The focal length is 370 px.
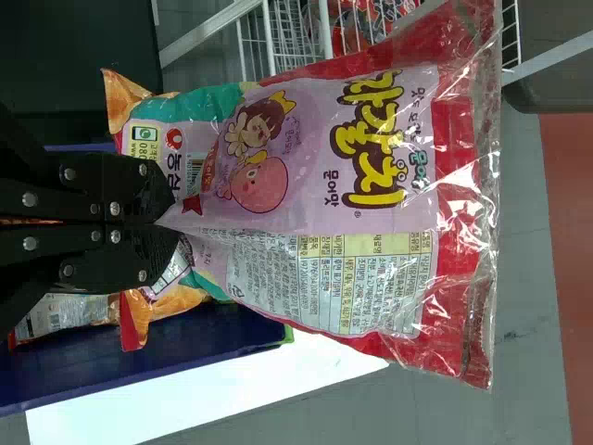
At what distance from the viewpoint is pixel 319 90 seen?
0.510 feet

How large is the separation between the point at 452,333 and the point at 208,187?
0.127m

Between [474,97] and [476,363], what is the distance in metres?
0.113

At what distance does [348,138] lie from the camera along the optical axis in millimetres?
141

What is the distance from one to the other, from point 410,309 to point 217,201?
0.310 ft

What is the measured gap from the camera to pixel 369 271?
0.474ft

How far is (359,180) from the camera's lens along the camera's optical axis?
0.138 metres

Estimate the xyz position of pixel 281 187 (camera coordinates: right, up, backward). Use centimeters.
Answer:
(-0.8, 1.3, -14.4)

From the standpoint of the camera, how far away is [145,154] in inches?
7.38

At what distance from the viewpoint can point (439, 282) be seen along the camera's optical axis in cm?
15.2

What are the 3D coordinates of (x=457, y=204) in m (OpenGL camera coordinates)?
(0.062, 0.006, -0.145)

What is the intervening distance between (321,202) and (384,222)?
26 mm

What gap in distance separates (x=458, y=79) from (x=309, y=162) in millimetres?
69

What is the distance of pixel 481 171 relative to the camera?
145 millimetres

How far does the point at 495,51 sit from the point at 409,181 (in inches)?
2.55

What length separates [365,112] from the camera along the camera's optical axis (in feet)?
0.469

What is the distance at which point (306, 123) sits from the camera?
0.149 m

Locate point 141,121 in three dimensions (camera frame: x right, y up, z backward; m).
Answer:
(-0.083, 0.051, -0.188)
